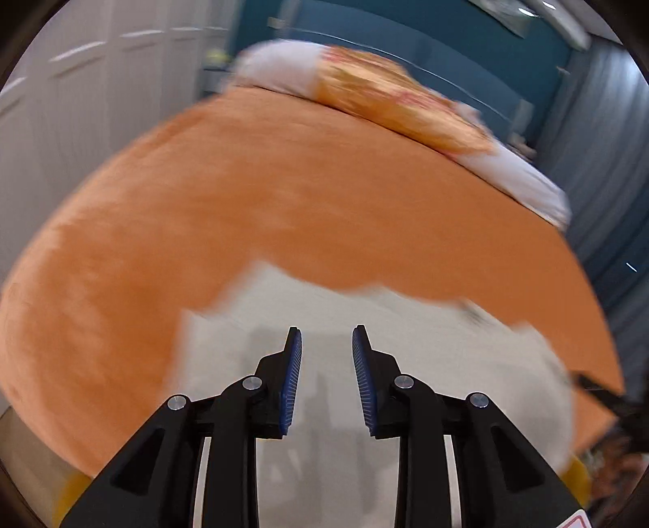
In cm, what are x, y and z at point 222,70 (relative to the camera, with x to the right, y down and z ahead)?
(-68.7, -132.8, 113.4)

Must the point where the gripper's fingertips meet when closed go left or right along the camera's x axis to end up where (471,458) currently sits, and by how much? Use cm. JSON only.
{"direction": "right", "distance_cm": 4.2}

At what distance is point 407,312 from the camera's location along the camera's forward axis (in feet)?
0.93

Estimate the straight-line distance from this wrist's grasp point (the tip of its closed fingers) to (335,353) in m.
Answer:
0.10

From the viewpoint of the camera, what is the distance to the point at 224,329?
20.4cm

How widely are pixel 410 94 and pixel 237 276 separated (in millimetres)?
886

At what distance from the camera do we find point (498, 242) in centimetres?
49.6

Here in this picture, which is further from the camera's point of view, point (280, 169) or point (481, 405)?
point (280, 169)

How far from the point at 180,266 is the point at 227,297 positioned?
0.224 feet

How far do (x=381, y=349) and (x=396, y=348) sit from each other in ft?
0.06

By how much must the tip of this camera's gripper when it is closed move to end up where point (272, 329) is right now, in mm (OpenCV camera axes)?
(-49, 18, 91)

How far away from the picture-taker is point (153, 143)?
0.36 meters

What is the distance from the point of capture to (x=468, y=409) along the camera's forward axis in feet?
0.21

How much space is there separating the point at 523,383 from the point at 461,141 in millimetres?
836

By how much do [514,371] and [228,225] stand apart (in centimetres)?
44.8

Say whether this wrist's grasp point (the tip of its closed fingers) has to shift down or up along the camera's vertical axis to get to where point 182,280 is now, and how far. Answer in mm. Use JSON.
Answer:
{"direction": "up", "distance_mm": 26}

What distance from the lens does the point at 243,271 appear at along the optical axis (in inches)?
10.16

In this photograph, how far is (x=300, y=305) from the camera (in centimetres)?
24.6

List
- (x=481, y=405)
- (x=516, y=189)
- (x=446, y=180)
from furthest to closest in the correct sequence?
1. (x=516, y=189)
2. (x=446, y=180)
3. (x=481, y=405)

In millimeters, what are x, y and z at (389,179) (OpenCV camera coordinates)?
(137, -198, 501)

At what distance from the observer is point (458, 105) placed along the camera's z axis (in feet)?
3.52

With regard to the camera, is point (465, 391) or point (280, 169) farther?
point (280, 169)

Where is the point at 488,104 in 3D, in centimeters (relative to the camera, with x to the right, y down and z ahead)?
(118.4, -121.4, 122.2)

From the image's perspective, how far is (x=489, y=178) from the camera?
79.8 cm

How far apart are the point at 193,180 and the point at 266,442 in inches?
14.15

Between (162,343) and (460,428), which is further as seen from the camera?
(162,343)

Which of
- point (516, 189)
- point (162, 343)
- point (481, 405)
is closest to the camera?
point (481, 405)
